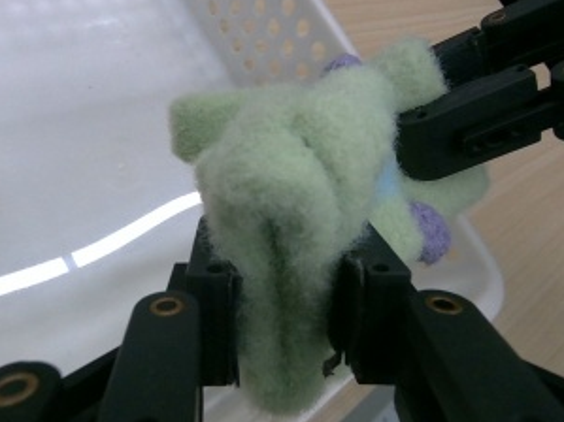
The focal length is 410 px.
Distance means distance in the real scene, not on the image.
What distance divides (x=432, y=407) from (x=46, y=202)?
185mm

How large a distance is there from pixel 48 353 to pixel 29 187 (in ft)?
0.25

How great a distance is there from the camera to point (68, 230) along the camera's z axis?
0.611ft

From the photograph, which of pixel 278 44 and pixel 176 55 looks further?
pixel 176 55

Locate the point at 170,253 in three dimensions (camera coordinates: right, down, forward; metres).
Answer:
(-0.058, 0.022, 0.208)

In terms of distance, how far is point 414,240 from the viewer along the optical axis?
101mm

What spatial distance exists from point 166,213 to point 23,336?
0.09 m

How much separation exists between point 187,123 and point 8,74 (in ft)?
0.49

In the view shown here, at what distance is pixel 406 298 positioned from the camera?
74 millimetres

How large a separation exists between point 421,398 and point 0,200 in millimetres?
189

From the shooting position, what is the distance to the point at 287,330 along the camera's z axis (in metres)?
0.08

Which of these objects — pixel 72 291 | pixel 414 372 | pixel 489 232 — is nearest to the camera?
pixel 414 372

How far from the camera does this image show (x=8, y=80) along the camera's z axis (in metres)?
0.20

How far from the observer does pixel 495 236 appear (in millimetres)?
343

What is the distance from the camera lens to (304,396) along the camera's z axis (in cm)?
8.8

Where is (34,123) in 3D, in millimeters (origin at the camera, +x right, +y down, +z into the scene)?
(-125, -45, 196)

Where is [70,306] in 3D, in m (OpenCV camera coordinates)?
(-0.095, 0.043, 0.175)

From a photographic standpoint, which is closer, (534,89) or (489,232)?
(534,89)

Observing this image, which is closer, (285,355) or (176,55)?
(285,355)

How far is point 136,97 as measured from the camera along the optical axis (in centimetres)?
22.9

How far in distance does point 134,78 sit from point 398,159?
0.604 feet

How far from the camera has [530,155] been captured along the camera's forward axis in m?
0.42

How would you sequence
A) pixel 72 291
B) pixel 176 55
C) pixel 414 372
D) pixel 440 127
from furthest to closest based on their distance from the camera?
1. pixel 176 55
2. pixel 72 291
3. pixel 440 127
4. pixel 414 372
